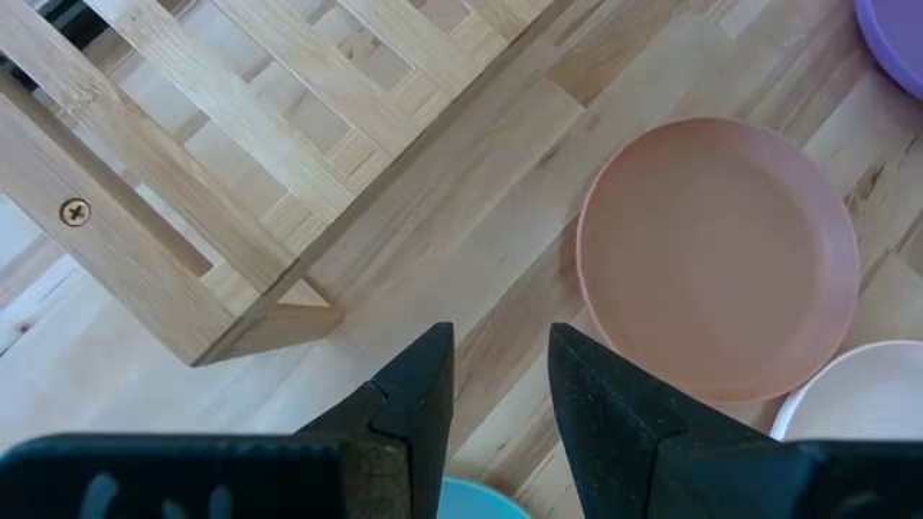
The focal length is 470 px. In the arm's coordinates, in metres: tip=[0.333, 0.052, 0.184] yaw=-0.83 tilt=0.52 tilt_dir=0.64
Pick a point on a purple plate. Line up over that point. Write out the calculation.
Purple plate: at (889, 38)
Spot straight below the gripper: (464, 345)
Gap right in the image ~ 0.315 m
Gap up in the image ~ 0.223 m
Image right, in the arm's axes = (cos(yaw), sin(yaw)) = (cos(-0.83), sin(-0.83)) = (0.675, -0.738)
Image up, in the arm's axes = (-sin(yaw), cos(yaw)) = (0.738, 0.675)
Move = gap right * image right + gap up * image up = 0.315 * (0.675, -0.738) + 0.223 * (0.738, 0.675) = (0.377, -0.082) m
Goal = tip + move = (0.333, 0.052) + (0.377, -0.082) = (0.710, -0.030) m
Length of the move = sqrt(0.377**2 + (-0.082)**2) = 0.386 m
Lined up before the move (within 0.02 m)? 0.386 >= 0.02, so no
